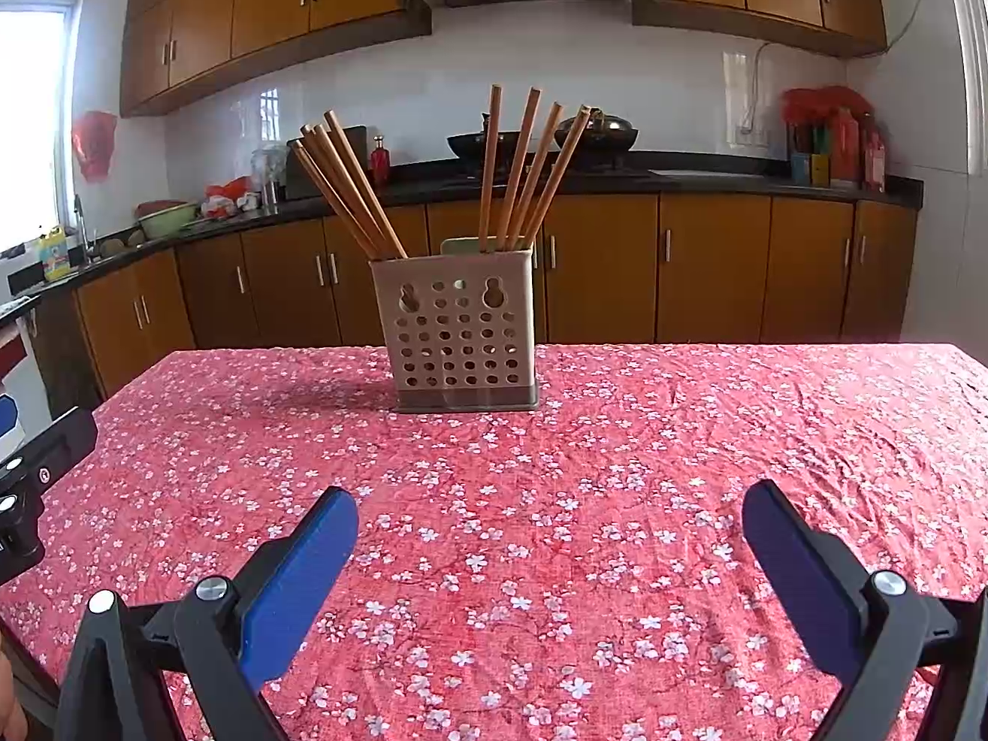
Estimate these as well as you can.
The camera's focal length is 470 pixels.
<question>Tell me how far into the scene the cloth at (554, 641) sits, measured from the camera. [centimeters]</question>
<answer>20.1 centimeters</answer>
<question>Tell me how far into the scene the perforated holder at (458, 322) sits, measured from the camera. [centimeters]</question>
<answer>37.7 centimeters</answer>
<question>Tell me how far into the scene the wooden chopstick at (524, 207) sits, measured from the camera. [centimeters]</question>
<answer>32.6 centimeters</answer>
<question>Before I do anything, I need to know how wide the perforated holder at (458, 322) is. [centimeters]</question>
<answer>12.9 centimeters</answer>
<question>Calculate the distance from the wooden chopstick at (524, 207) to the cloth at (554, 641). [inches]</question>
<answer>11.1 inches</answer>
